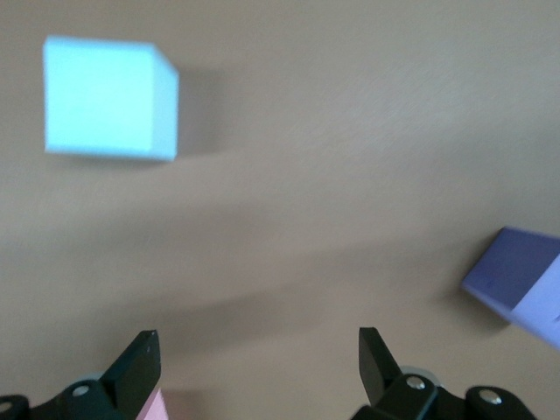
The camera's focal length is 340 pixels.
* **alignment offset from the gripper axis to the purple cube:** Right by 7 inches and up by 0 inches
